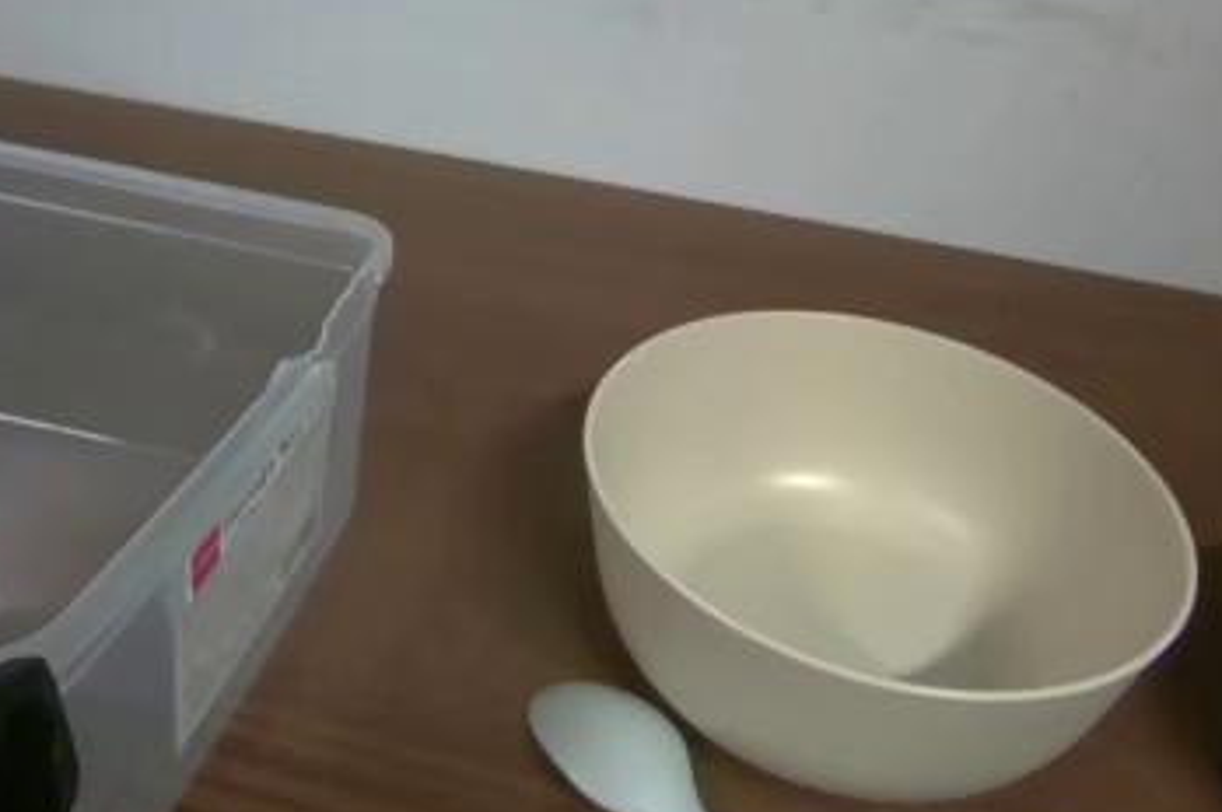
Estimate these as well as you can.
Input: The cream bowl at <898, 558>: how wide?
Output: 15.9 centimeters
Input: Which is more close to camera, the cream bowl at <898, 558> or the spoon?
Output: the spoon
